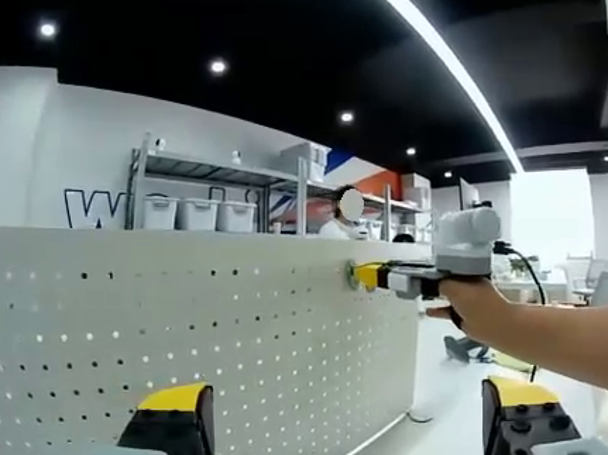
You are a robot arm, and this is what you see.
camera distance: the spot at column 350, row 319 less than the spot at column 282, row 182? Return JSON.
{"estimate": true}
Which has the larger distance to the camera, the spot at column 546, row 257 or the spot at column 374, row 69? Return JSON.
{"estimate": "spot at column 546, row 257"}
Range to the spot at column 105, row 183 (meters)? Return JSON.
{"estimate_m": 2.14}
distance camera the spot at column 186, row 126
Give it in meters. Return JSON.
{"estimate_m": 2.72}
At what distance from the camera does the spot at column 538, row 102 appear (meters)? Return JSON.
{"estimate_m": 2.62}
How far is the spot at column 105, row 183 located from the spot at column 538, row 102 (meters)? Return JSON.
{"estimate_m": 4.76}
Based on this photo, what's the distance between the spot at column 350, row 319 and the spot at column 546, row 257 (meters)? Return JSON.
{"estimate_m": 5.69}
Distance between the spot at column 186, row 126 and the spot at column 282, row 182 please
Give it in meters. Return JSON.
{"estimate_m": 1.16}
